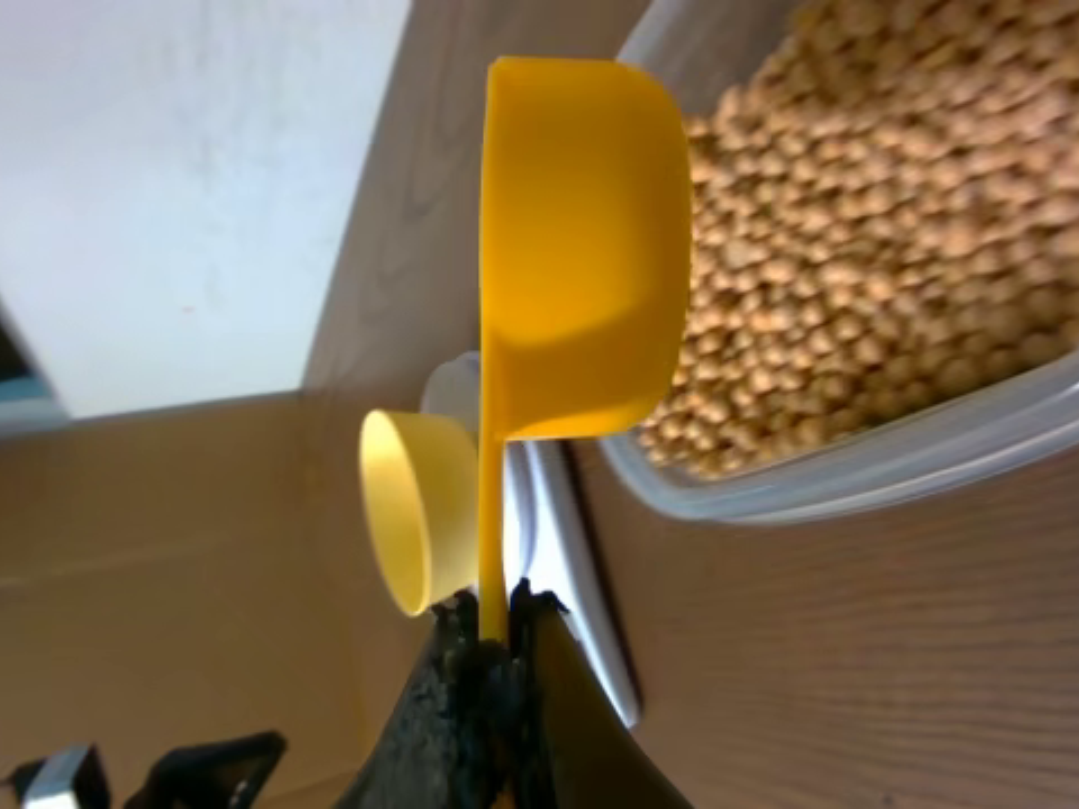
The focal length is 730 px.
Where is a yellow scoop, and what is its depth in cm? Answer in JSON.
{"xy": [585, 234], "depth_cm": 10.3}
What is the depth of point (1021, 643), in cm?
18.5
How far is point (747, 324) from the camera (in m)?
0.181
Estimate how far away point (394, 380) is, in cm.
68.8
